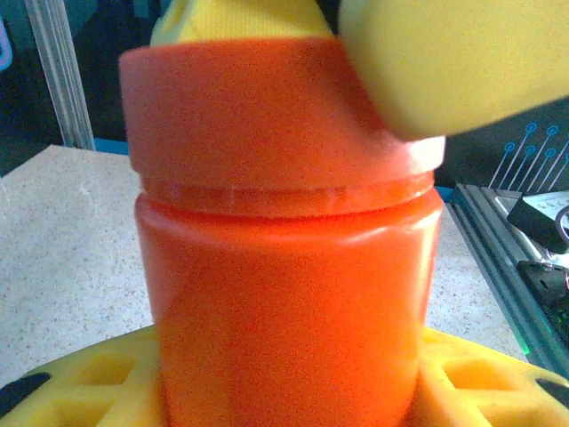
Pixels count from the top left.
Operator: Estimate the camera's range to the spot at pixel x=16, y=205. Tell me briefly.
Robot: It's 46.9cm away.
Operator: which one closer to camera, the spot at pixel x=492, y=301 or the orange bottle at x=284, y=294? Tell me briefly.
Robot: Looks like the orange bottle at x=284, y=294.
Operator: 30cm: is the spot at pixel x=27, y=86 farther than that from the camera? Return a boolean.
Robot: true
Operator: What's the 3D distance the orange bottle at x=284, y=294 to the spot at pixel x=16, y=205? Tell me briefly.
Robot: Close to 56.0cm.
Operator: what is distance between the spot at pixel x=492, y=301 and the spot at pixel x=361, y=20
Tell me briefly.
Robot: 47.6cm or so.
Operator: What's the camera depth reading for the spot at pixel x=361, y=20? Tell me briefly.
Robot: About 3.1cm.
